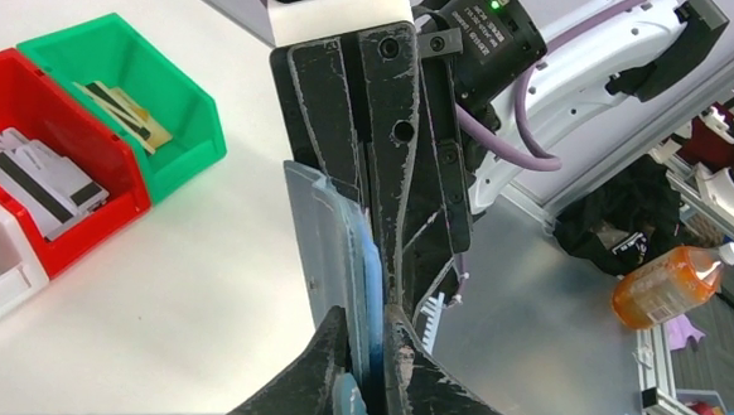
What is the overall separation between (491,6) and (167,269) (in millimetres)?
401

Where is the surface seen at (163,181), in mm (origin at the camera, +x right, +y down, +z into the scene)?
(-204, -26, 550)

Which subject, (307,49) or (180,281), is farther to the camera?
(180,281)

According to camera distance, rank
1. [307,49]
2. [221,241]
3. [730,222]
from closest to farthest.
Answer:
[307,49] < [221,241] < [730,222]

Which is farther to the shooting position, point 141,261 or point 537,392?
point 537,392

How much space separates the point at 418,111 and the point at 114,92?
50.9 centimetres

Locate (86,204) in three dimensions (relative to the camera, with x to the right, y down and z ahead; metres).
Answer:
(-0.262, -0.002, 0.511)

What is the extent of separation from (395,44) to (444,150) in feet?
0.160

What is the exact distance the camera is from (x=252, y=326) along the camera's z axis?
0.552 m

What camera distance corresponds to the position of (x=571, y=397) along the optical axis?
2.406 feet

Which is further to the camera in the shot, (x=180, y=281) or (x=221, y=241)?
(x=221, y=241)

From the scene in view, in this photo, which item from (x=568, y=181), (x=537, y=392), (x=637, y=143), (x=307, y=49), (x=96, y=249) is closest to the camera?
(x=307, y=49)

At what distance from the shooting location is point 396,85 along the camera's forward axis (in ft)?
0.682

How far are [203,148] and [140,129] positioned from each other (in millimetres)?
76

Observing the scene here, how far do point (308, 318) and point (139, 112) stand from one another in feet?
0.979

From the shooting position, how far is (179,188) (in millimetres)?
601

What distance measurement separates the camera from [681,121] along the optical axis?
2.642 feet

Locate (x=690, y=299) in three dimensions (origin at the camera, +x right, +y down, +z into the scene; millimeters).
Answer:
(495, 141, 816)

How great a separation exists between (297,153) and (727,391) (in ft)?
10.141

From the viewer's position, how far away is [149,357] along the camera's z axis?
48.1 cm

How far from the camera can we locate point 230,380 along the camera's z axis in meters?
0.508

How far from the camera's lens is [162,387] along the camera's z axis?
1.549ft

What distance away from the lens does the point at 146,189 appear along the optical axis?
53.1 centimetres
